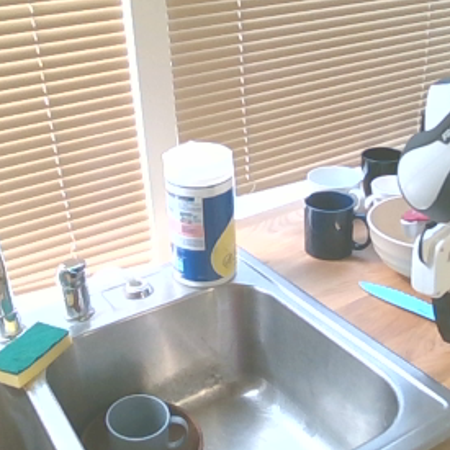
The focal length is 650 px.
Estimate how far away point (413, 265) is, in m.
0.79
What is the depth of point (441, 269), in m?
0.78
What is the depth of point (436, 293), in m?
0.79
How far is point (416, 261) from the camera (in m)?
0.79
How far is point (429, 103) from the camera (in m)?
0.77
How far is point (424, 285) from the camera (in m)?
0.79
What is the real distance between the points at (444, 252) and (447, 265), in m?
0.02
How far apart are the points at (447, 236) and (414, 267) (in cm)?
5.4
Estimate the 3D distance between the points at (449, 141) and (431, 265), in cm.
20.3
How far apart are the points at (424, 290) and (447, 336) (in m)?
0.11
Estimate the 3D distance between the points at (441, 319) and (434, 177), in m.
0.28
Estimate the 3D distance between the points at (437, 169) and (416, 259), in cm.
17.6
